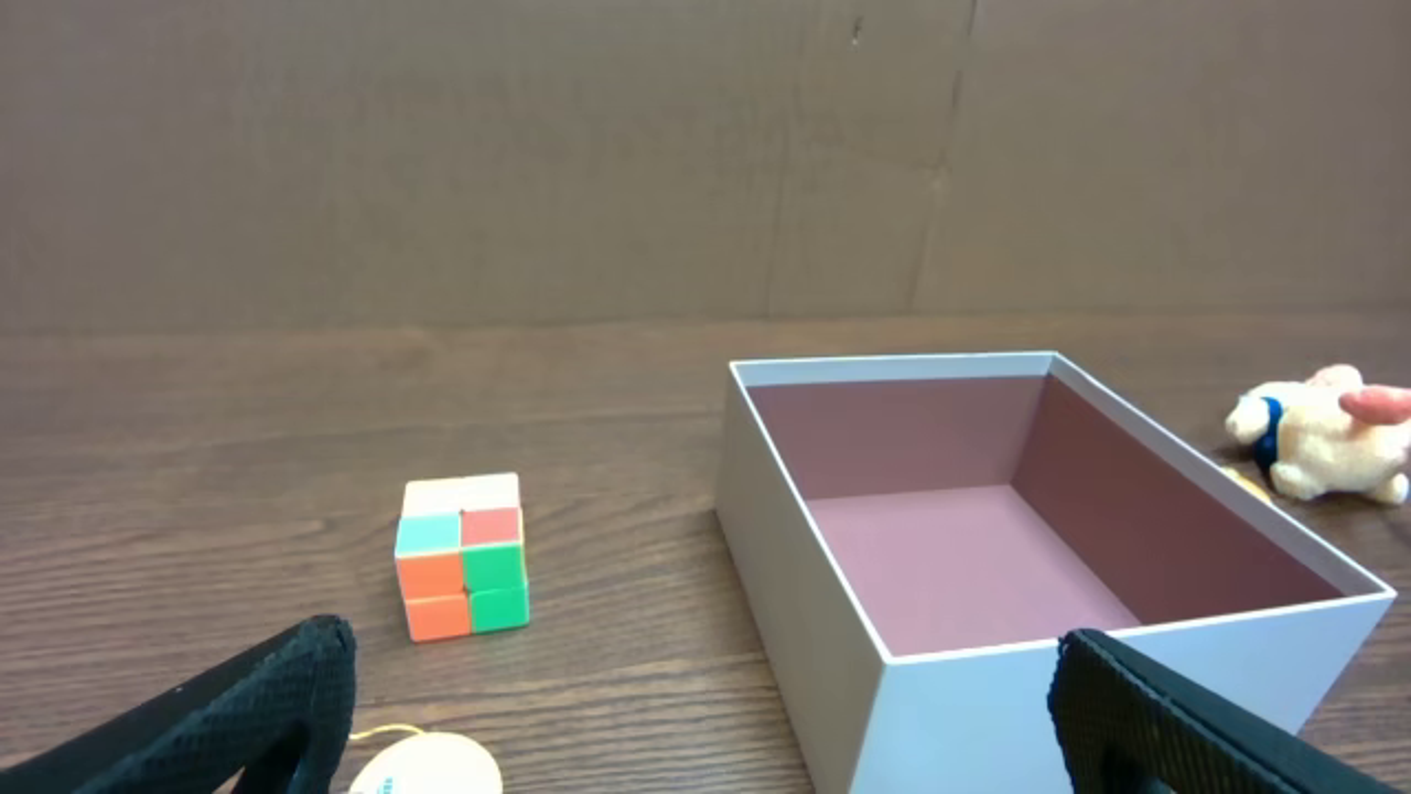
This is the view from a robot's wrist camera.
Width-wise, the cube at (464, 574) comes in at 4.9 centimeters.
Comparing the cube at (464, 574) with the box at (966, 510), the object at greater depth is the box.
